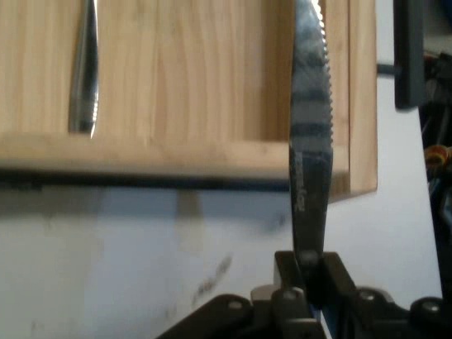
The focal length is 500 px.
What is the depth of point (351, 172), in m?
0.293
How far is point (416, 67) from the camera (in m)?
0.357
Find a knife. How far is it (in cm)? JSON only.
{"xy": [311, 107], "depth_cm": 17.1}
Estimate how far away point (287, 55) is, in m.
0.395
